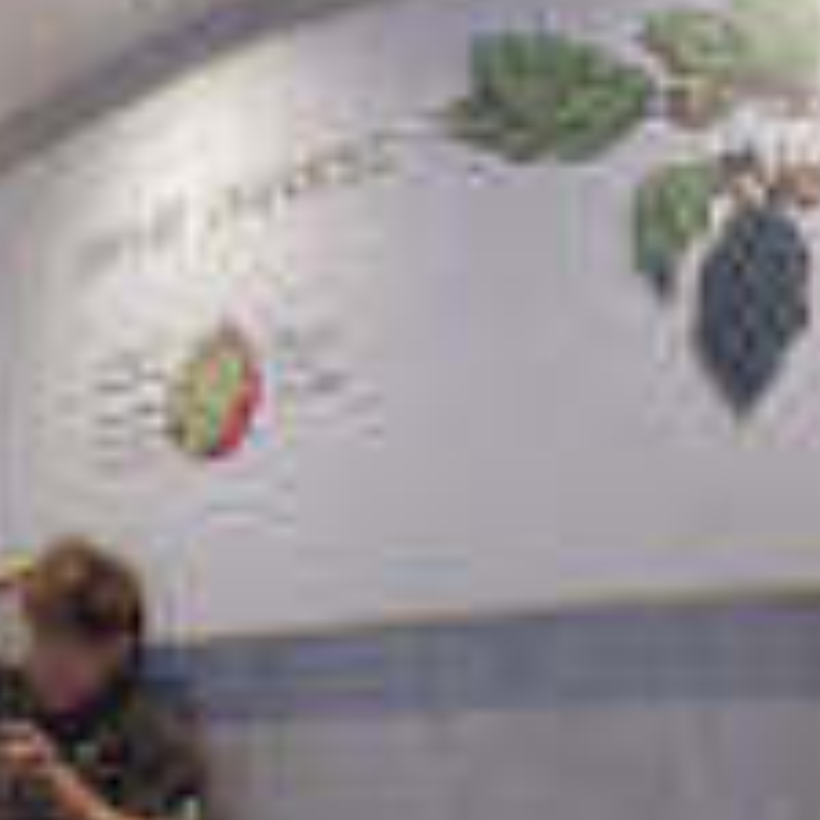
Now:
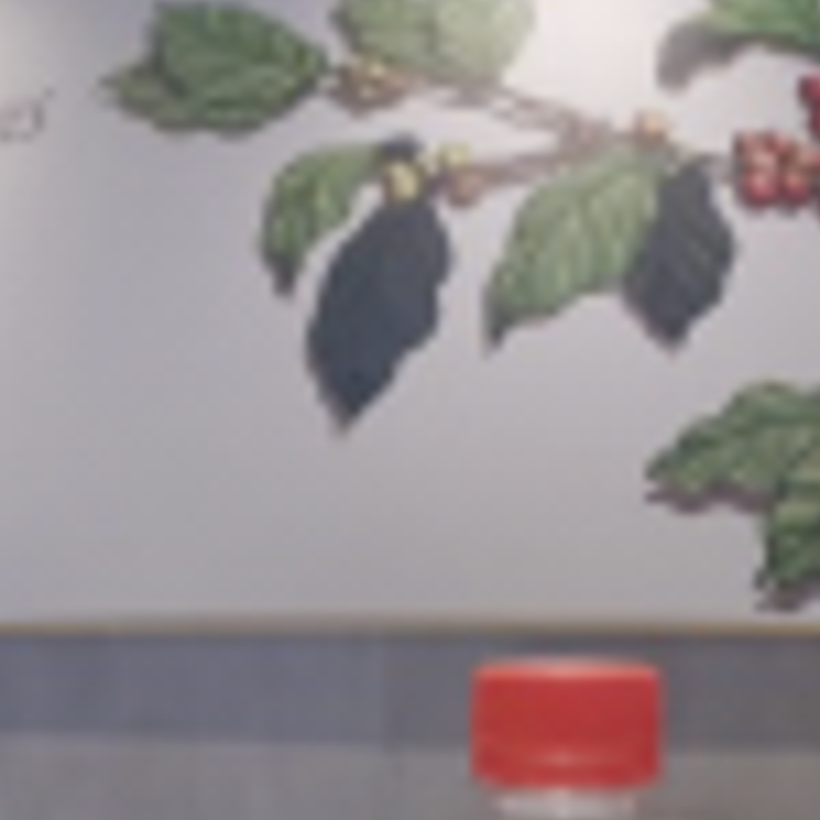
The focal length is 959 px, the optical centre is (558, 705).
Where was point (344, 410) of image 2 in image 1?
[738, 401]
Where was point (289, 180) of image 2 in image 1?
[646, 196]
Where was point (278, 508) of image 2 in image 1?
[689, 493]
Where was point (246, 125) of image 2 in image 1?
[592, 147]
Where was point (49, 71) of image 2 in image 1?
[378, 112]
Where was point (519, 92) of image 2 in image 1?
out of view
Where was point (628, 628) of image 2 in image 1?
out of view
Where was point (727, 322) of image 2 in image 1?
out of view
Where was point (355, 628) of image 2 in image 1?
[769, 595]
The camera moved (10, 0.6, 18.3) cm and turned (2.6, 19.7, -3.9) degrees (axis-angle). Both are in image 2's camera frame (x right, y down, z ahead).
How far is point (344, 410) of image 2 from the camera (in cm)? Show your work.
In image 1: (738, 401)
Lens distortion: too large to triangulate
Estimated depth ≈ 121.7 cm
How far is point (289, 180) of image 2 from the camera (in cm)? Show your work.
In image 1: (646, 196)
Lens distortion: too large to triangulate
Estimated depth ≈ 117.9 cm
